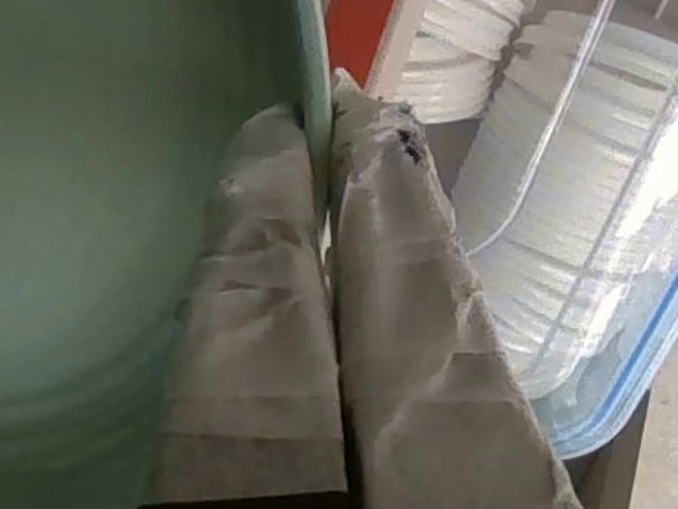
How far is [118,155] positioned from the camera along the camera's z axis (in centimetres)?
15.1

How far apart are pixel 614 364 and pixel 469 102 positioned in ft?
0.359

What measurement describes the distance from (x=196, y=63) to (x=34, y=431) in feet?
0.250

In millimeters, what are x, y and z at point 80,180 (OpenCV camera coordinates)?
(-44, -12, 155)

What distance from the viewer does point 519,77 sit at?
357 millimetres

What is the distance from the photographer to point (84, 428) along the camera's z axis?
0.538 feet

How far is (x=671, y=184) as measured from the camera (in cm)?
32.9

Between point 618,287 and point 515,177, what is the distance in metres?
0.054

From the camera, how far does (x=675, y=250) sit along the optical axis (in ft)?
1.097

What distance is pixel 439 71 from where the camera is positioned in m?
0.359

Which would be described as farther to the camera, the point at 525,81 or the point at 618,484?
the point at 618,484

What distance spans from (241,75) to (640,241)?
23.8 centimetres

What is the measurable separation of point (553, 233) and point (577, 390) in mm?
62

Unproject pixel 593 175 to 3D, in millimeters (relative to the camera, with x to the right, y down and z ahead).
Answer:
(89, -28, 344)

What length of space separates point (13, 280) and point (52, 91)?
3.9 centimetres

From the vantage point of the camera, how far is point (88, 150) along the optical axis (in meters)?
0.152

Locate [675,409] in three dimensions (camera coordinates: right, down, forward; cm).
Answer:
(23.1, 10.6, 69.1)

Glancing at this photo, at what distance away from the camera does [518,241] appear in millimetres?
363

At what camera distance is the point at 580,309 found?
1.175 ft
